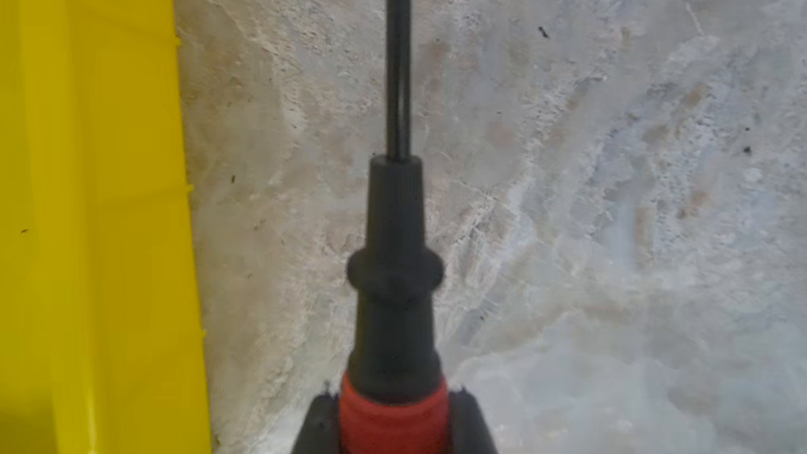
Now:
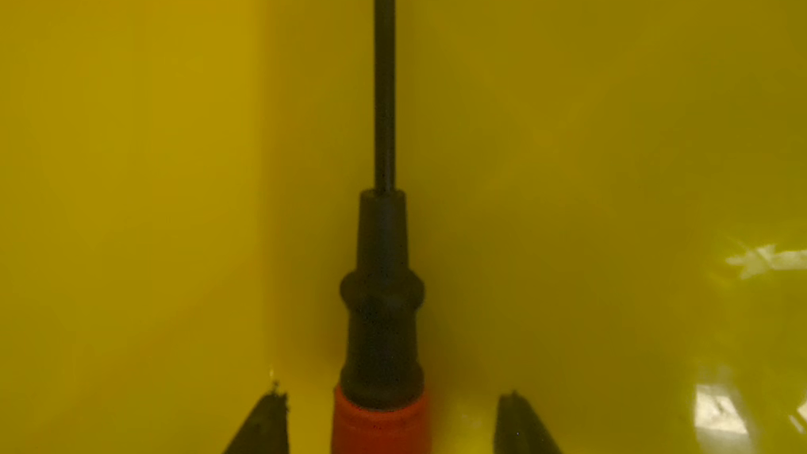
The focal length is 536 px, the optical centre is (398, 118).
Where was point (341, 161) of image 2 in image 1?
out of view
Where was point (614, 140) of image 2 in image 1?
out of view
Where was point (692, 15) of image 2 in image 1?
out of view
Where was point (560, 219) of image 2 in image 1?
out of view
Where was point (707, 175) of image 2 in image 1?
out of view
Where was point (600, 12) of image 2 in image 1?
out of view
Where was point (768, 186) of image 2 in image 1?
out of view
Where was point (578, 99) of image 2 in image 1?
out of view
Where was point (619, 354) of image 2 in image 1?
out of view
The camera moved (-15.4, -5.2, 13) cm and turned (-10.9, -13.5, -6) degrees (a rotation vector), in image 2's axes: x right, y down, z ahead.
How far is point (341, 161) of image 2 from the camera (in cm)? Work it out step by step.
Match in image 1: out of view, so can't triangulate
Estimated depth ~ 10.4 cm
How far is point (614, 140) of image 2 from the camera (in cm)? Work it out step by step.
Match in image 1: out of view, so can't triangulate
Estimated depth ~ 8.9 cm
